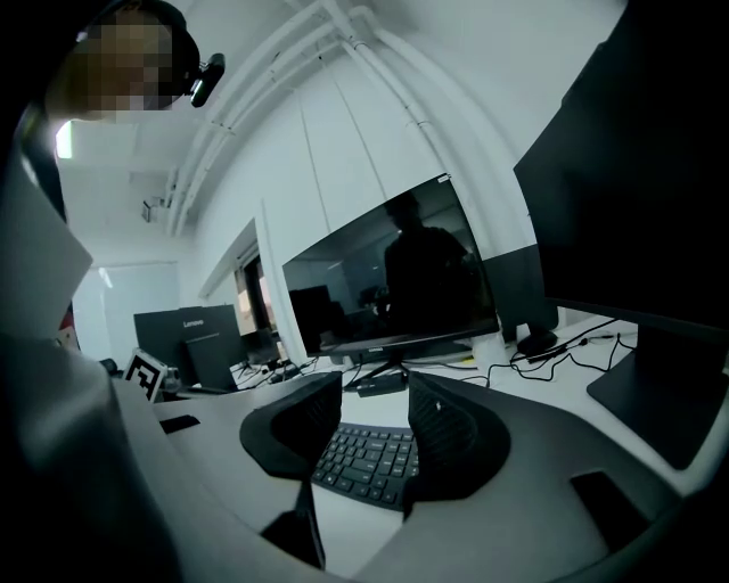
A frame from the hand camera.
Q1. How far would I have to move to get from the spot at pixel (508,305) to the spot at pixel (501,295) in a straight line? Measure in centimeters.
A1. about 3.4 cm

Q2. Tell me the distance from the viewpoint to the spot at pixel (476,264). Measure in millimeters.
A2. about 322 mm

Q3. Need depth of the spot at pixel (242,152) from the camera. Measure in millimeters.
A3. about 1162 mm

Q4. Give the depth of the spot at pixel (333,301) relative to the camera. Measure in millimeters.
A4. about 512 mm

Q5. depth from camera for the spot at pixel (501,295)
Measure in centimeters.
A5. about 39.4 cm

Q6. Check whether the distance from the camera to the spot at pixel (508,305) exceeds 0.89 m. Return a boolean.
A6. false

